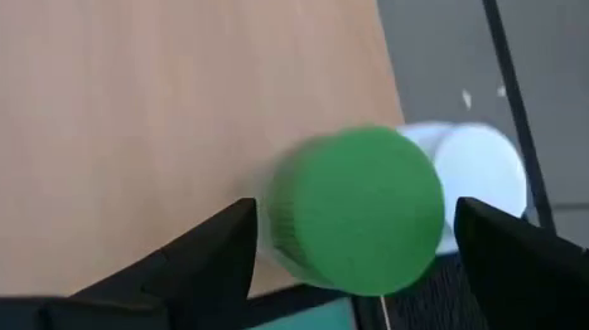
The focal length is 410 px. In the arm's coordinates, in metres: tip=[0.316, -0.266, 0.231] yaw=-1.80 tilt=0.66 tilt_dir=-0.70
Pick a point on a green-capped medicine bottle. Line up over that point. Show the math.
Green-capped medicine bottle: pixel (355, 210)
Where the gripper would land: (354, 213)
Gap right in the image: about -0.002 m
Gap up in the image: about 0.001 m
Image right, in the arm's axes = (cos(yaw), sin(yaw)) = (cos(-1.80), sin(-1.80)) = (-0.227, -0.974)
Image up, in the arm's axes = (-sin(yaw), cos(yaw)) = (0.974, -0.227)
Move = gap right * image right + gap up * image up = -0.002 * (-0.227, -0.974) + 0.001 * (0.974, -0.227) = (0.001, 0.002) m
New position = tip + move = (0.316, -0.266) + (0.001, 0.002) = (0.317, -0.264) m
Length of the move = sqrt(0.001^2 + 0.002^2) = 0.002 m
Already lined up (within 0.02 m)? 0.002 < 0.02, so yes
